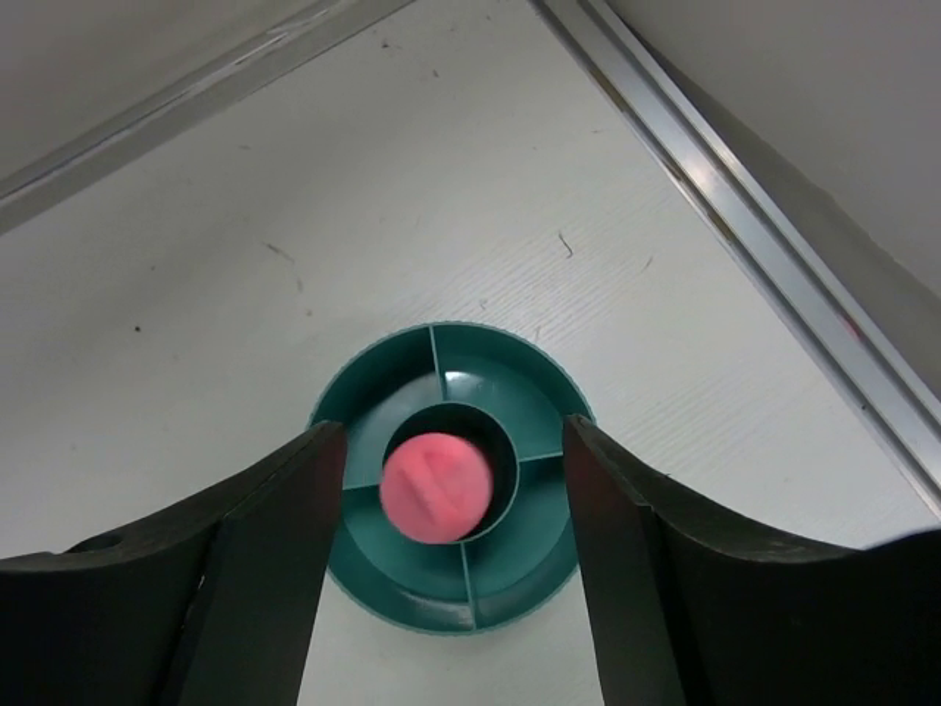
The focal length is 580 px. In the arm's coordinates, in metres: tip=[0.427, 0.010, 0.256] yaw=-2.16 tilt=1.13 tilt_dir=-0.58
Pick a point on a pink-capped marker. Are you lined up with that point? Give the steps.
Pink-capped marker: at (435, 489)
Going straight down, the gripper lands at: (465, 458)
Offset right in the image ≈ -0.012 m
Offset up in the image ≈ -0.011 m
Image right, in the arm's axes = (cos(yaw), sin(yaw)) = (cos(-2.16), sin(-2.16)) = (-0.556, -0.831)
Image up, in the arm's axes = (-sin(yaw), cos(yaw)) = (0.831, -0.556)
Move = offset right * image right + offset up * image up = -0.012 * (-0.556, -0.831) + (-0.011) * (0.831, -0.556) = (-0.002, 0.016) m
New position = tip + move = (0.427, 0.010) + (-0.002, 0.016) = (0.425, 0.026) m
Length of the move = sqrt((-0.002)^2 + 0.016^2) = 0.016 m
Lined up (within 0.02 m)? 0.016 < 0.02, so yes
